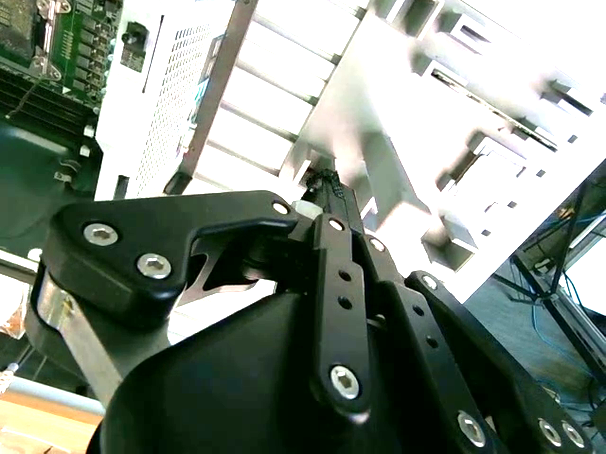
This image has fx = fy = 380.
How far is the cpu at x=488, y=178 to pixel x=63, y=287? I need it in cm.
35.6cm

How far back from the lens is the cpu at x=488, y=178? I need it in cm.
34.8cm

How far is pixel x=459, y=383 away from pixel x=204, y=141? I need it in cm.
31.0cm

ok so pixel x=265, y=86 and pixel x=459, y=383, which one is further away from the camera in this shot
pixel x=265, y=86

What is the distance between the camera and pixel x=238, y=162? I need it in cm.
37.2cm

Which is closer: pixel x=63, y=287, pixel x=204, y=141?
pixel x=63, y=287

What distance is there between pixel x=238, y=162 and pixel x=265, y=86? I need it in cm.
7.9cm

